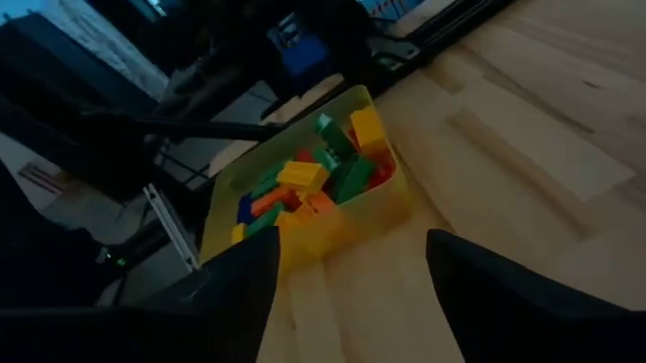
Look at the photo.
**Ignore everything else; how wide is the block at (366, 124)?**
Approximately 3cm.

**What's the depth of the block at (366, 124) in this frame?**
Looks like 39cm.

